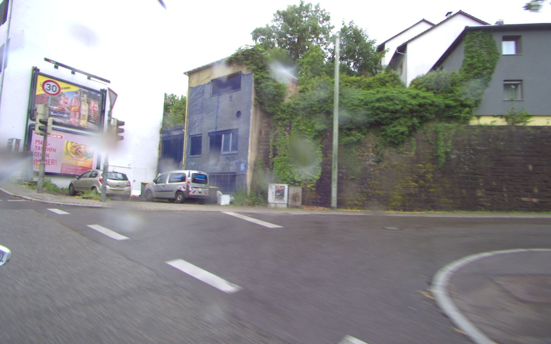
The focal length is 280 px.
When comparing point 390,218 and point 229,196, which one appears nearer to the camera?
point 390,218

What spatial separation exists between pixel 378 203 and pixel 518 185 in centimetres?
778

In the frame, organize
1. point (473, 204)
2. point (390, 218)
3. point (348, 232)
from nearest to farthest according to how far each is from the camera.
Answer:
point (348, 232), point (390, 218), point (473, 204)

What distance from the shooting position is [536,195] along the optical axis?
15783mm

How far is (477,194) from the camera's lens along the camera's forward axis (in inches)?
638

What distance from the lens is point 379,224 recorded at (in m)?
10.1

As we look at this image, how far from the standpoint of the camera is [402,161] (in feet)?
56.5

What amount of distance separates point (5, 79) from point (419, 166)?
24.3 metres

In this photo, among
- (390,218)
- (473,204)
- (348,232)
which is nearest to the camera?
(348,232)

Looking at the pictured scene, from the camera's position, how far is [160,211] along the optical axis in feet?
31.7

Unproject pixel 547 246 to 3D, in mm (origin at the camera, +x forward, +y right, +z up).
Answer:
(6539, 6242, -1486)

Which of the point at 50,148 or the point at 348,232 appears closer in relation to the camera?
the point at 348,232

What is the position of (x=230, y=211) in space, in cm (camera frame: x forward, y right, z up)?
(1144, -187, -126)

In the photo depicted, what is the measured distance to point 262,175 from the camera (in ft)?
59.3

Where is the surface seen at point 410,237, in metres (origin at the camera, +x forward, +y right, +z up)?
(7.79, 3.68, -1.53)

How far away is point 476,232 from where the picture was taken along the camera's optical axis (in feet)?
28.1

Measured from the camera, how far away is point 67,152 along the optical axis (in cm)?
1804

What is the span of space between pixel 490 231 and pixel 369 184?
28.3 feet

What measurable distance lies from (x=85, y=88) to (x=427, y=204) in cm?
2293

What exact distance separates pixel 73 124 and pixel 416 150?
21906 mm

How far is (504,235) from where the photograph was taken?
315 inches

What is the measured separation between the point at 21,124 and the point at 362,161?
66.5 feet
